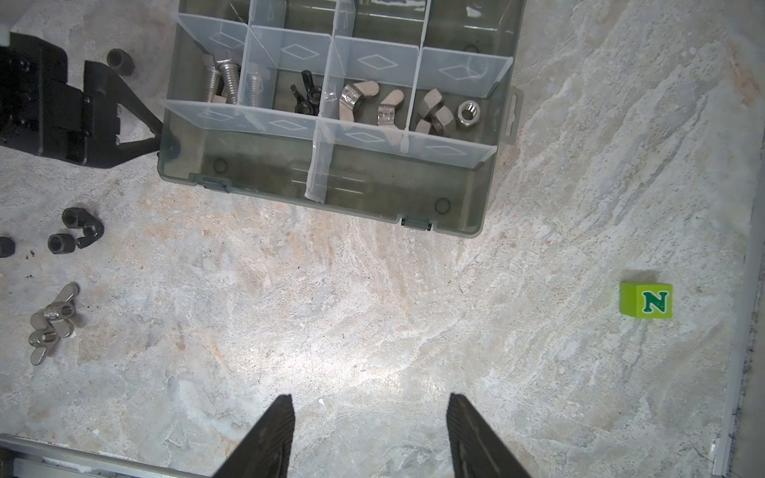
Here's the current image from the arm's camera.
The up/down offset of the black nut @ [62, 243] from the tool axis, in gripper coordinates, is 34 millimetres down.
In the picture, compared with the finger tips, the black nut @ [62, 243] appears higher.
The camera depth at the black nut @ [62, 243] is 303 millimetres.
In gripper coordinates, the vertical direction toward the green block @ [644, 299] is down.
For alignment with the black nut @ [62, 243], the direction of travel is left.
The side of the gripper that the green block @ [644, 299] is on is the right.
